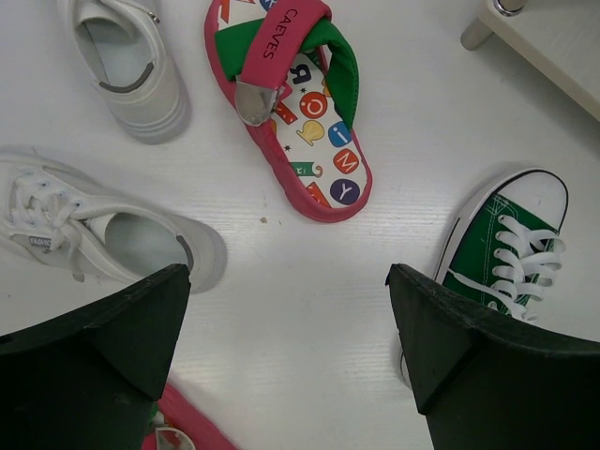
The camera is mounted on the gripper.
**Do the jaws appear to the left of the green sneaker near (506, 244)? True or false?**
true

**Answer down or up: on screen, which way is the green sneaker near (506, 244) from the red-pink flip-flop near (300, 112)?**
down

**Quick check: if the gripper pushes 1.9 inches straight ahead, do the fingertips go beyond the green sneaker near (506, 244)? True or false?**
false

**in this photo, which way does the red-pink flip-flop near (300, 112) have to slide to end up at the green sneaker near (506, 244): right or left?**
right

